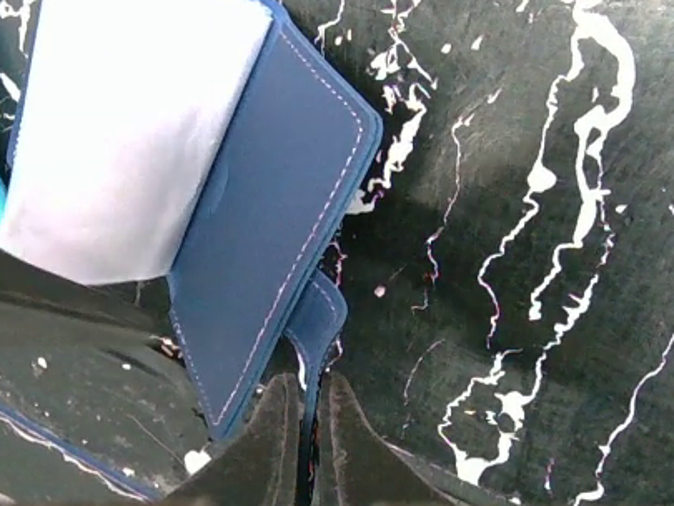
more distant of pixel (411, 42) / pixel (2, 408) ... Pixel (2, 408)
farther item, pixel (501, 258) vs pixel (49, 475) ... Pixel (49, 475)
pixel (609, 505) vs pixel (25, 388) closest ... Pixel (609, 505)
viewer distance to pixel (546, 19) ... 168 mm
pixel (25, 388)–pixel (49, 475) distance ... 46 mm
